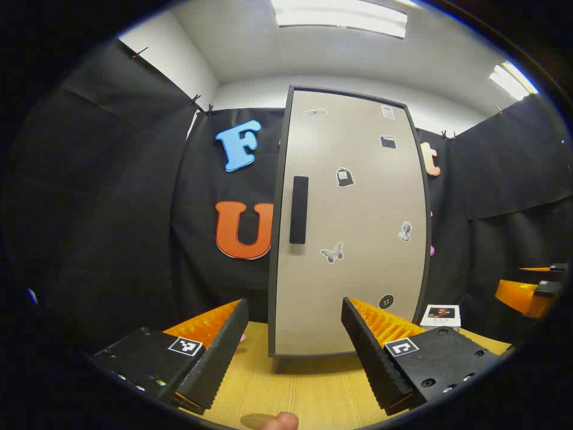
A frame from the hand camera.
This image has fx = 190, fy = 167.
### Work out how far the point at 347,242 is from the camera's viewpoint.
The point at 347,242 lies at roughly 37.7 cm from the camera.

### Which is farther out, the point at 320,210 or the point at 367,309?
Between the point at 320,210 and the point at 367,309, the one lying at greater depth is the point at 320,210.

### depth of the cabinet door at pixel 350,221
The depth of the cabinet door at pixel 350,221 is 38.3 cm.

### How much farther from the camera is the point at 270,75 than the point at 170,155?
The difference in camera distance, the point at 270,75 minus the point at 170,155, is 69.1 cm.

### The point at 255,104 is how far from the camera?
The point at 255,104 has a depth from the camera of 140.4 cm.

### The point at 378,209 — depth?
The distance from the camera to the point at 378,209 is 38.6 cm.

